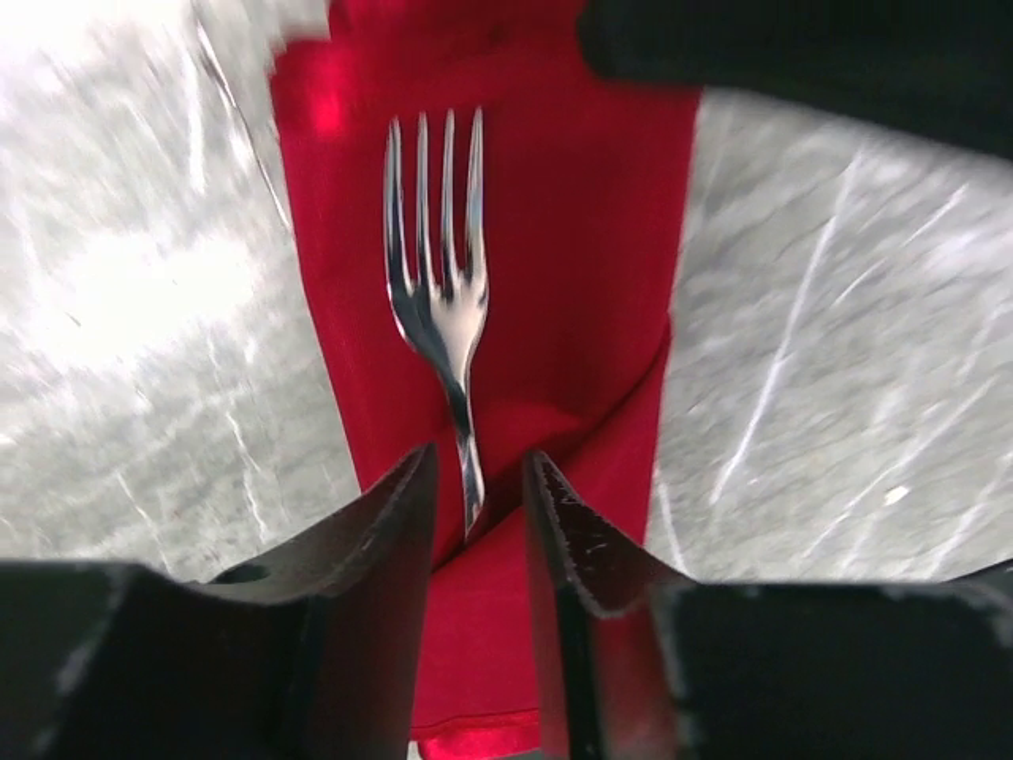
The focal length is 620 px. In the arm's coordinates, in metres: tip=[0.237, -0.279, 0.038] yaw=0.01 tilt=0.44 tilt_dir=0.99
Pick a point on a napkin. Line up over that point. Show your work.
Napkin: at (586, 154)
Where the gripper would land: (467, 424)
Gap right in the picture ≈ 0.029 m
Gap up in the picture ≈ 0.067 m
Picture right, in the arm's axes = (cos(yaw), sin(yaw)) = (cos(0.01), sin(0.01)) = (1.000, 0.010)
Picture up, in the arm's axes = (-sin(yaw), cos(yaw)) = (-0.010, 1.000)
Move = gap right × picture right + gap up × picture up = 0.029 × (1.000, 0.010) + 0.067 × (-0.010, 1.000) = (0.028, 0.067) m
New position = tip + move = (0.237, -0.279) + (0.028, 0.067) = (0.265, -0.212) m
Length of the move = √(0.028² + 0.067²) = 0.073 m
Lined up before the move (within 0.02 m)? 0.073 ≥ 0.02, so no
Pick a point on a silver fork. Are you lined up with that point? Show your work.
Silver fork: at (437, 312)
Where the gripper would land: (467, 424)
Gap right in the picture ≈ -0.006 m
Gap up in the picture ≈ 0.031 m
Picture right, in the arm's axes = (cos(yaw), sin(yaw)) = (cos(0.01), sin(0.01)) = (1.000, 0.010)
Picture up, in the arm's axes = (-sin(yaw), cos(yaw)) = (-0.010, 1.000)
Move = gap right × picture right + gap up × picture up = -0.006 × (1.000, 0.010) + 0.031 × (-0.010, 1.000) = (-0.006, 0.031) m
New position = tip + move = (0.237, -0.279) + (-0.006, 0.031) = (0.231, -0.248) m
Length of the move = √((-0.006)² + 0.031²) = 0.032 m
Lined up (within 0.02 m)? 0.032 ≥ 0.02, so no
